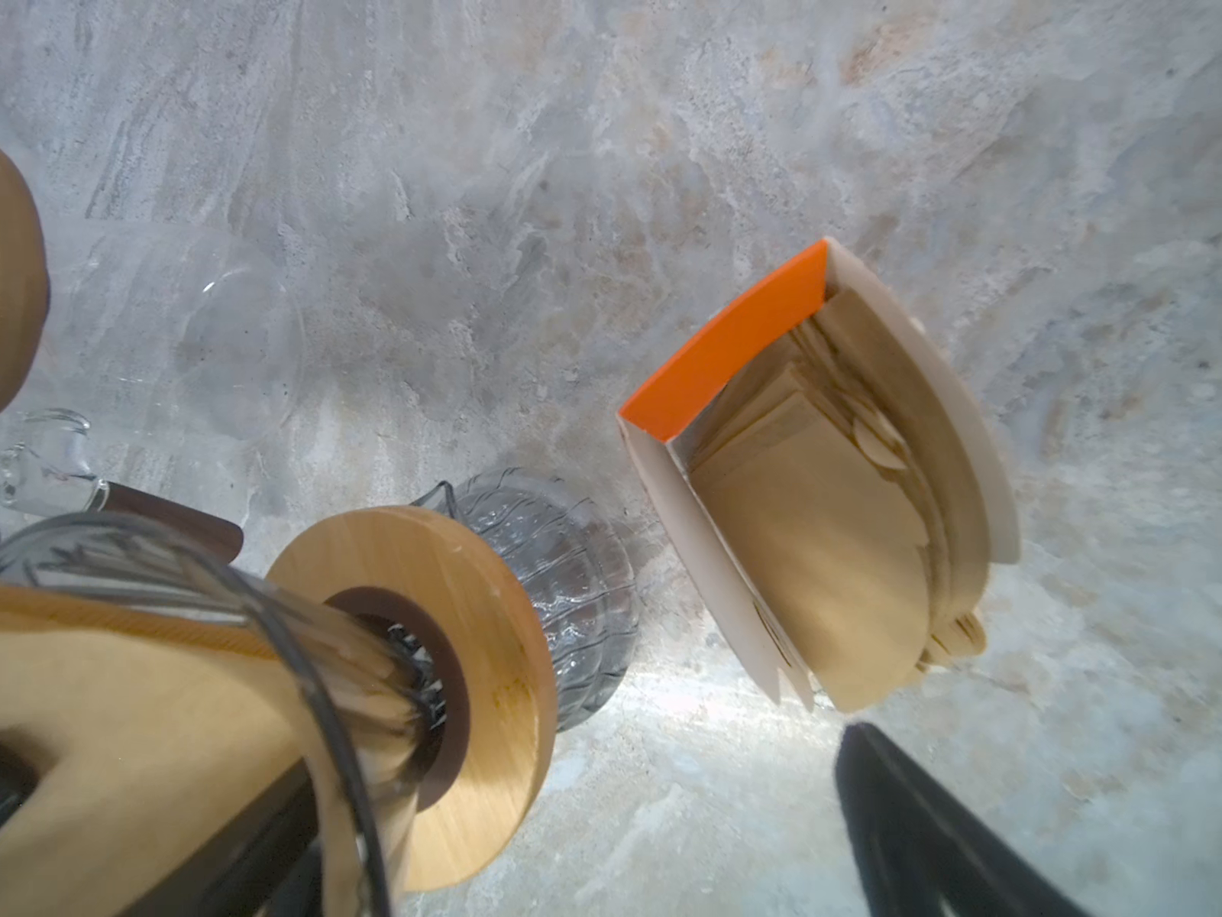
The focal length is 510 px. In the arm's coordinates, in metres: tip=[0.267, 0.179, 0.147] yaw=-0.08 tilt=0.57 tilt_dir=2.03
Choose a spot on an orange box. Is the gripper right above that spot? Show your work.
Orange box: at (783, 300)
Going straight down, the gripper lands at: (698, 584)
Offset right in the picture ≈ 0.034 m
Offset up in the picture ≈ 0.081 m
Picture right, in the arm's axes = (cos(yaw), sin(yaw)) = (cos(-0.08), sin(-0.08)) = (0.997, -0.080)
Picture up, in the arm's axes = (-sin(yaw), cos(yaw)) = (0.080, 0.997)
Move = offset right × picture right + offset up × picture up = 0.034 × (0.997, -0.080) + 0.081 × (0.080, 0.997) = (0.040, 0.078) m
Goal = tip + move = (0.267, 0.179) + (0.040, 0.078) = (0.307, 0.257) m
Distance to move = √(0.040² + 0.078²) = 0.088 m
Lined up (within 0.02 m)? 0.088 ≥ 0.02, so no
